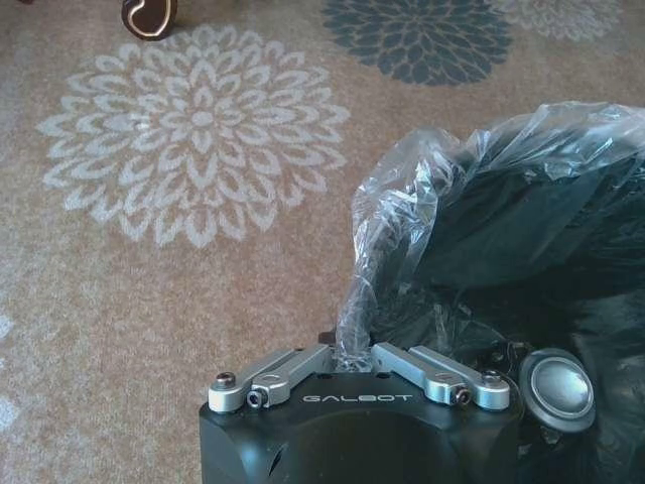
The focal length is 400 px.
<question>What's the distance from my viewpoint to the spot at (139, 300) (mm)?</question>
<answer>That's 468mm.</answer>
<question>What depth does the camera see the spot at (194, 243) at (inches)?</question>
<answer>About 20.0in.</answer>
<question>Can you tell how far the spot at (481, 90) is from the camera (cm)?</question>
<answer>Approximately 70.0cm.</answer>
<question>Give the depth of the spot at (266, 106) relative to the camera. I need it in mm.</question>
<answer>Looks like 631mm.</answer>
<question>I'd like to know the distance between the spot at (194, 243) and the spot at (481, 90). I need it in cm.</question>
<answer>That's roughly 55.7cm.</answer>
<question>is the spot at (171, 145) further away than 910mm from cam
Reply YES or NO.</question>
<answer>NO</answer>
